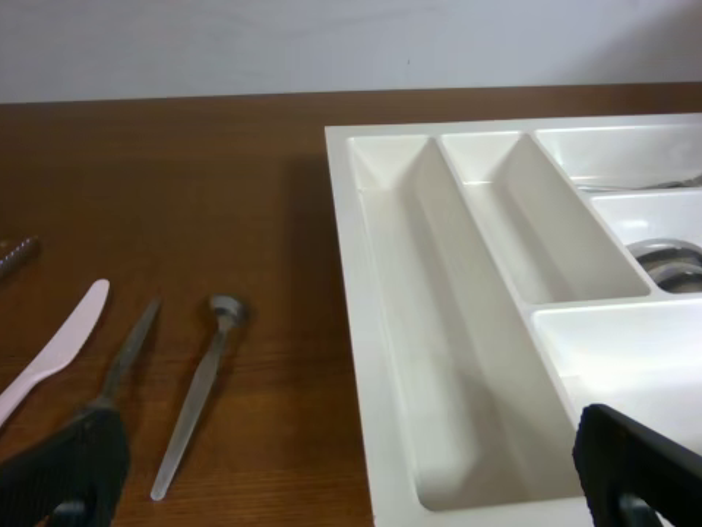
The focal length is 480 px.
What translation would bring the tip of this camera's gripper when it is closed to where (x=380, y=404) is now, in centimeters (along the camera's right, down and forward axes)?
(1.3, 2.7, 11.1)

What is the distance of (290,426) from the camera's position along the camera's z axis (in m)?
0.25

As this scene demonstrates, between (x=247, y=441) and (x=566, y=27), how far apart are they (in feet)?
1.93

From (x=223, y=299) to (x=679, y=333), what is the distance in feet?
0.92

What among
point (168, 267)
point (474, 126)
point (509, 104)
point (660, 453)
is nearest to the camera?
point (660, 453)

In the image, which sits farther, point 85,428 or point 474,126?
point 474,126

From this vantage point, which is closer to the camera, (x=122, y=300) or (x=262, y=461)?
(x=262, y=461)

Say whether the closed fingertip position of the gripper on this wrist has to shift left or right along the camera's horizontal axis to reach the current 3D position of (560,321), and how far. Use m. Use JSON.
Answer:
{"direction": "right", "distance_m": 0.113}

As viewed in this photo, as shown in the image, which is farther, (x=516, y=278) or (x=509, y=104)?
(x=509, y=104)

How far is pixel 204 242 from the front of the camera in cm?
37.2

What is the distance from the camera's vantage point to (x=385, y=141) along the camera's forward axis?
400 mm

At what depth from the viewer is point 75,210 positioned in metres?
0.41

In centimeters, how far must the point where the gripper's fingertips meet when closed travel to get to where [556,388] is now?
15.1

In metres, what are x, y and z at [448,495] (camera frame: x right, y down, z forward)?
(0.046, 0.111, 0.225)

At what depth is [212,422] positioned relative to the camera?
0.839ft

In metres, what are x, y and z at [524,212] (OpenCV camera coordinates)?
(0.145, -0.042, 0.396)

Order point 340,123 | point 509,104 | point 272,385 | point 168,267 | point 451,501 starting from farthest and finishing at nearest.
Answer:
point 509,104 > point 340,123 > point 168,267 > point 272,385 > point 451,501

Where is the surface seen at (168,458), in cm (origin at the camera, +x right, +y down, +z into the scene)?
(-9.2, 9.8, 23.8)

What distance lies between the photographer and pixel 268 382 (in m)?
0.28

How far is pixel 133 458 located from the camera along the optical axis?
24.0 centimetres

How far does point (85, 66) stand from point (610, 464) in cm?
64.6

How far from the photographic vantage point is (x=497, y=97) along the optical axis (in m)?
0.58

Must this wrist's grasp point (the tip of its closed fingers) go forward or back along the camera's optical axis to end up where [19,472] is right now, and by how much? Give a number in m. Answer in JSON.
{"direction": "back", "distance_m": 0.027}

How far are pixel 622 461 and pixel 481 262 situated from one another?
8.79 inches

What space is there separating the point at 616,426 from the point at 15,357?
0.33 metres

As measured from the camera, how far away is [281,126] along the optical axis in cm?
52.2

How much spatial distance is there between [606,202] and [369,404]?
0.807ft
